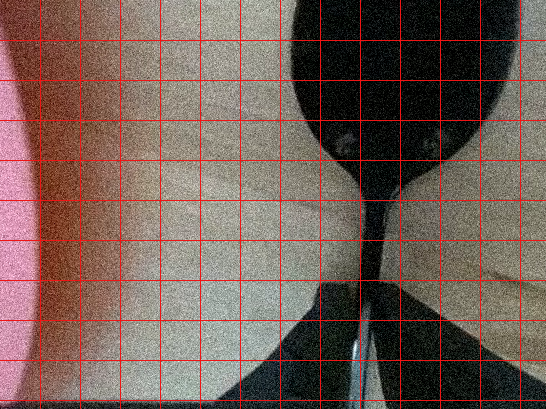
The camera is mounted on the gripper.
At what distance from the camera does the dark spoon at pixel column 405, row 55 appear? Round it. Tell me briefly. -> The dark spoon at pixel column 405, row 55 sits about 0.08 meters away.
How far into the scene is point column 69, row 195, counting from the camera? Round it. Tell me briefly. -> Around 0.10 meters.
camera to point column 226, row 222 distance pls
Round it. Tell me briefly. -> Somewhere near 0.10 meters.
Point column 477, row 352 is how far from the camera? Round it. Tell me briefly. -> 0.07 meters from the camera.
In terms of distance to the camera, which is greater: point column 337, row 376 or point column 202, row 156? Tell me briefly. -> point column 202, row 156
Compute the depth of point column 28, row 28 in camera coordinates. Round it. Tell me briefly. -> Somewhere near 0.10 meters.
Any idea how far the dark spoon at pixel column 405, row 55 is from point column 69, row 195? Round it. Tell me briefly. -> I get 0.07 meters.
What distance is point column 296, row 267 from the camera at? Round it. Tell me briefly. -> About 0.10 meters from the camera.
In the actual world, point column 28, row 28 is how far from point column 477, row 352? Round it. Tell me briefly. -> roughly 0.10 meters
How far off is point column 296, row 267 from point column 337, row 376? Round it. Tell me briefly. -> Looks like 0.04 meters.
